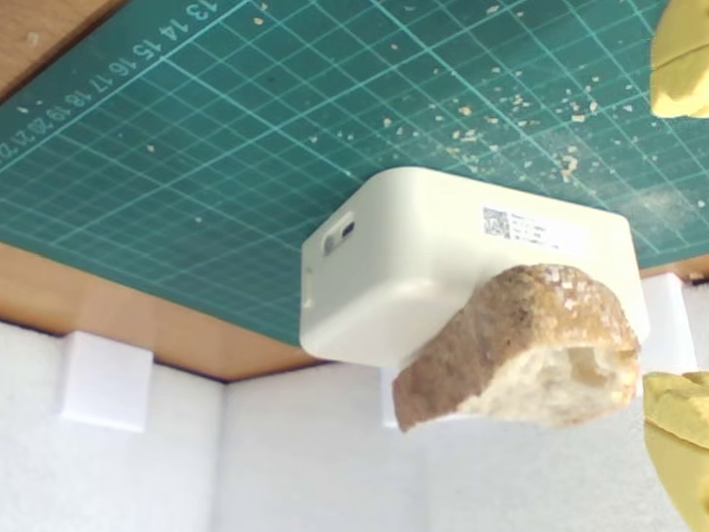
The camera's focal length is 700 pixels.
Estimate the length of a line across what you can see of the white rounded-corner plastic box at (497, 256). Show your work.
True size: about 16.3 cm
Edge pixels: (301, 281), (632, 239)
Size in pixels = sqrt((632 - 301)^2 + (281 - 239)^2) = 334 px
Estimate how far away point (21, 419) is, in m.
0.518
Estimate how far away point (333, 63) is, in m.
0.262
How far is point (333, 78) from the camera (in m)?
0.270
